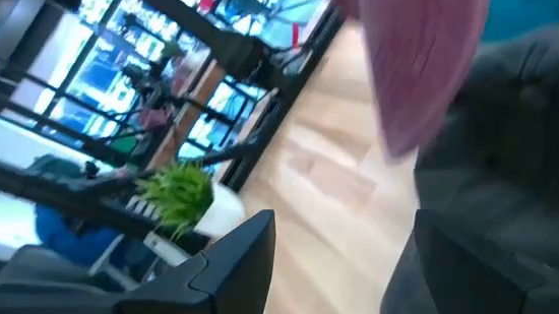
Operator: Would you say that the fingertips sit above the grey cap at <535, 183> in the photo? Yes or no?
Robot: No.
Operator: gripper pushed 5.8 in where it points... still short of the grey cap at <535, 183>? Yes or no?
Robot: No.
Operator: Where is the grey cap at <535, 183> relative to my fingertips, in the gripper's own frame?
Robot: Right by 123 mm, then down by 22 mm, then forward by 94 mm.
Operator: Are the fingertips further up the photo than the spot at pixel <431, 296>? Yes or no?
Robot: Yes.
